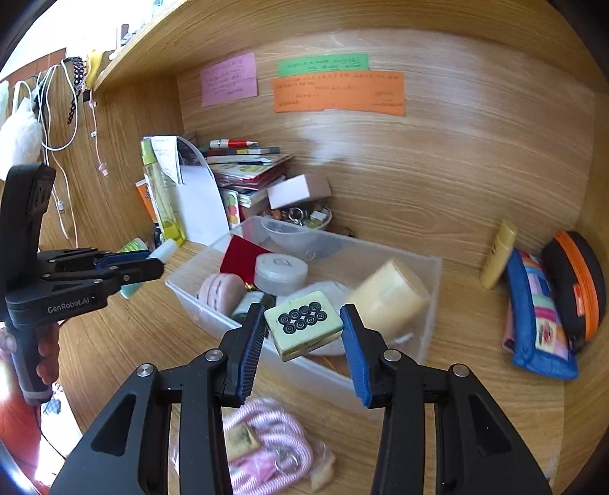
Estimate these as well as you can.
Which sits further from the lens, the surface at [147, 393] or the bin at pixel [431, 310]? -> bin at pixel [431, 310]
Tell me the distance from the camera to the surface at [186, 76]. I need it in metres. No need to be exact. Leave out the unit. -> 0.36
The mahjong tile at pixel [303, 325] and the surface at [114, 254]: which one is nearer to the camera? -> mahjong tile at pixel [303, 325]
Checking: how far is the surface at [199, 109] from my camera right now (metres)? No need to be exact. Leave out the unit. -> 0.40
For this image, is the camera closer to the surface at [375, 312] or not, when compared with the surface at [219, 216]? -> yes
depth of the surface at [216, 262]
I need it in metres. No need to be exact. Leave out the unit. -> 0.29
